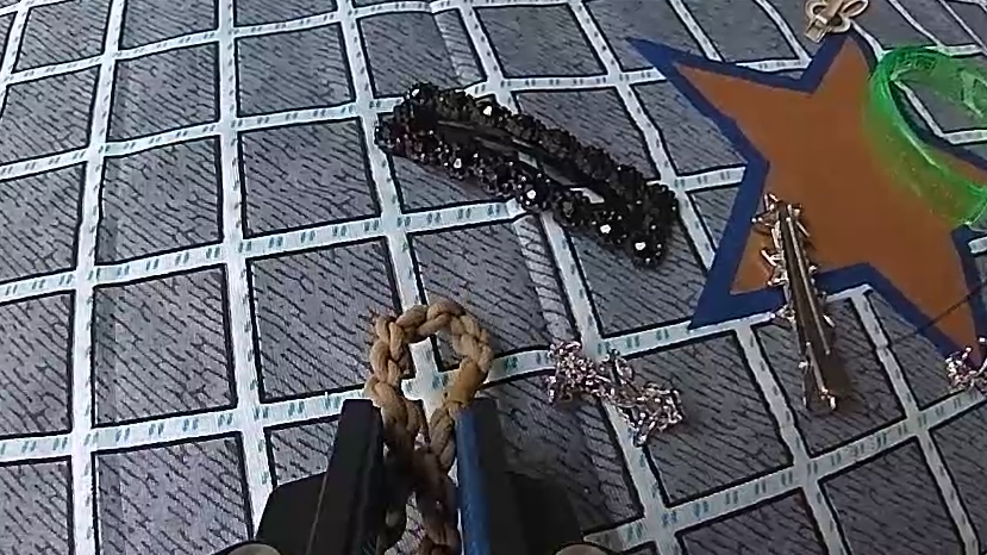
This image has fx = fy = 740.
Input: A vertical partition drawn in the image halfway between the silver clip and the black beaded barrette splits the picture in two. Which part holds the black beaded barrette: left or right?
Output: left
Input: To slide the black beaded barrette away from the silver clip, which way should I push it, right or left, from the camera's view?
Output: left
